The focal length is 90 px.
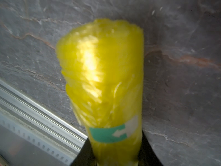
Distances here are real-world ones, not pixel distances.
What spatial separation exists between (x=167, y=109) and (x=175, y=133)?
3.6cm

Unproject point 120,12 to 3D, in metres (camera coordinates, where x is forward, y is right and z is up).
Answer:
(0.067, 0.008, 0.049)

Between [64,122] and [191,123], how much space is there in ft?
0.54

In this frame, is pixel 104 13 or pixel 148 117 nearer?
pixel 104 13

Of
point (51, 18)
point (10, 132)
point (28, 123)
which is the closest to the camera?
point (51, 18)

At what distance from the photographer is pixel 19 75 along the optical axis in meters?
0.13

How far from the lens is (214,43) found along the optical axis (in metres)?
0.06

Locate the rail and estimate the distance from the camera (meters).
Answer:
(28,115), 0.168 meters

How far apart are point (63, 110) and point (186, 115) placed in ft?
0.49

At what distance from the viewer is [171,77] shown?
0.08m

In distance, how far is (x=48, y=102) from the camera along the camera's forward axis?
0.451ft

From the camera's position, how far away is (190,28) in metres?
0.06

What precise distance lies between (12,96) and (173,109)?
0.22 metres

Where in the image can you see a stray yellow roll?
[101, 74]

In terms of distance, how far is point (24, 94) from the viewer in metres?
0.14

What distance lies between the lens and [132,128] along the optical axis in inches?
2.30

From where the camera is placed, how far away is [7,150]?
0.28m

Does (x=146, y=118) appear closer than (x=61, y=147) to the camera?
Yes

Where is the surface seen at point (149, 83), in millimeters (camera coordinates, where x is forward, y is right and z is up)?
(85, 37, -1)
